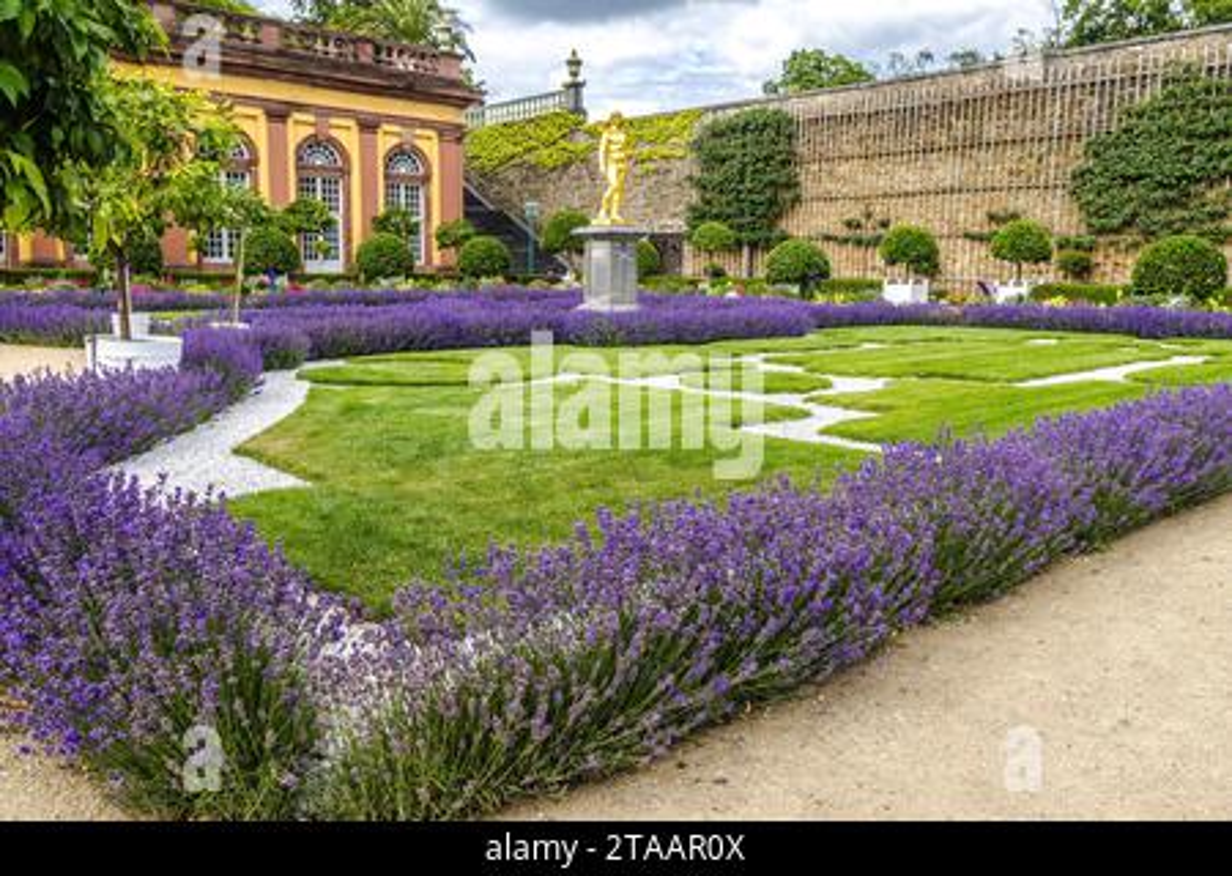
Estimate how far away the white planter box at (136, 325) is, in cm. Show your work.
Opposite edges: (110, 324), (151, 324)
Actual size ≈ 42.1 cm
Size in the image = 151 − 110 = 41 px
Focal length ≈ 1090 px
Distance from the camera = focal length × actual size ÷ size in the image = 1090 × 42.1 ÷ 41 = 1119.2 cm
